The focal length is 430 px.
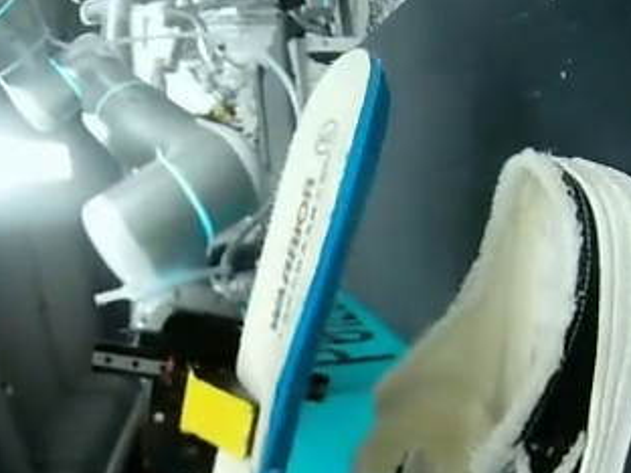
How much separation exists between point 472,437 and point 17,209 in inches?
160.48

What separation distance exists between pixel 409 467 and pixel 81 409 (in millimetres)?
4572

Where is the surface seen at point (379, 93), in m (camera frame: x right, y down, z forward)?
(0.017, -0.038, 0.107)

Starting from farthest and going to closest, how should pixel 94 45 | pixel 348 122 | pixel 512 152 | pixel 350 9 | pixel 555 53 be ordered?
1. pixel 350 9
2. pixel 94 45
3. pixel 512 152
4. pixel 555 53
5. pixel 348 122

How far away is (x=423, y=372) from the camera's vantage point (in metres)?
0.19

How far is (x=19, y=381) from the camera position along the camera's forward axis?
289.1 cm

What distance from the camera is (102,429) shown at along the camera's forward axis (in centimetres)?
354.0

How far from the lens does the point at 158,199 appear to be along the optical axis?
1.186 ft

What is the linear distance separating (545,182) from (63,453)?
13.970 ft

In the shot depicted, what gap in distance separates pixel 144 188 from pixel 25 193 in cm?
391.3

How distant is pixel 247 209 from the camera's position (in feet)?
1.33

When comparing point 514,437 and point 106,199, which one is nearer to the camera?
point 514,437

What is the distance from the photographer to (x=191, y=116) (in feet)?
1.44

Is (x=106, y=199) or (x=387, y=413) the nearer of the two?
(x=387, y=413)

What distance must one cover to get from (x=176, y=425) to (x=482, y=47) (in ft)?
1.00

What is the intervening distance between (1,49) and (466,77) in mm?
563

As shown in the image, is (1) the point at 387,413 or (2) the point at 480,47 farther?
(2) the point at 480,47

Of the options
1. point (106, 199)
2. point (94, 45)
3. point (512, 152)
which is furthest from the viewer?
point (94, 45)

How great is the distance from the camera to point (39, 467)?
2822 millimetres

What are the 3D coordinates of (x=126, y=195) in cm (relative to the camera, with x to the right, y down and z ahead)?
(-16.6, -4.4, 35.9)

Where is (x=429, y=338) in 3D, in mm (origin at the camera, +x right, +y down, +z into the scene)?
(54, 45, 191)

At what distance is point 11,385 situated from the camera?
2.77 metres

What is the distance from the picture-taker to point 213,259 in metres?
0.42
